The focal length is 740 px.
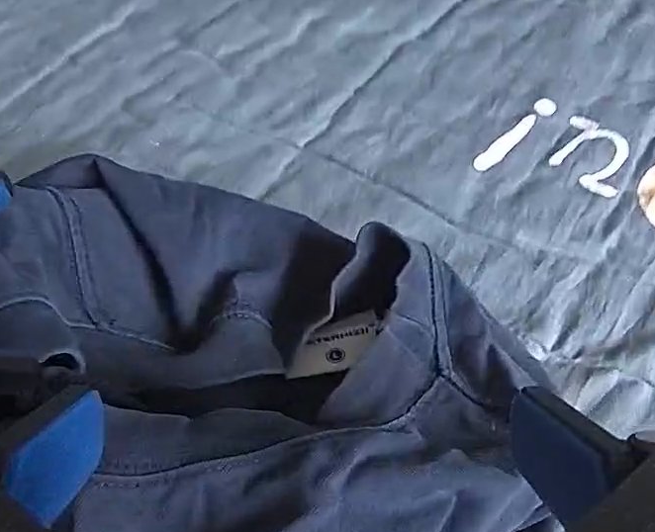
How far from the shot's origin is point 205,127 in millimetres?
423

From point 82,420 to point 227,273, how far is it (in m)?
0.130

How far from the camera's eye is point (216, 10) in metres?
0.492

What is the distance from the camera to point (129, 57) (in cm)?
46.7

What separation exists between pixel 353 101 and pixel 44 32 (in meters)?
0.243

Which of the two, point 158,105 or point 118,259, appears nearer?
point 118,259

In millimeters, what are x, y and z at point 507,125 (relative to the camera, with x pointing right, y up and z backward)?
(104, 81, -414)

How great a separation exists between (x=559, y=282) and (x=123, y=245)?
0.694ft

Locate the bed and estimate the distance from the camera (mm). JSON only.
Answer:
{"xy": [414, 2], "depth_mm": 488}

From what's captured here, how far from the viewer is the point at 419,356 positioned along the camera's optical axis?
0.227 meters

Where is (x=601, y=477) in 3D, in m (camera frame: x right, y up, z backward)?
(0.039, -0.031, -0.098)

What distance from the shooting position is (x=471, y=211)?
1.233 ft

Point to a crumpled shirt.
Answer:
(275, 398)

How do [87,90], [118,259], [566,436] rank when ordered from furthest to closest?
[87,90] > [118,259] > [566,436]

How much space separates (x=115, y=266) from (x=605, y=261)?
240 millimetres

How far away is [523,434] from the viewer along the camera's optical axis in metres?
0.130

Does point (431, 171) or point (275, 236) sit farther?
point (431, 171)

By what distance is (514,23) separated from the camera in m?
0.473

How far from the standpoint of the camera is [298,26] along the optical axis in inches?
18.79
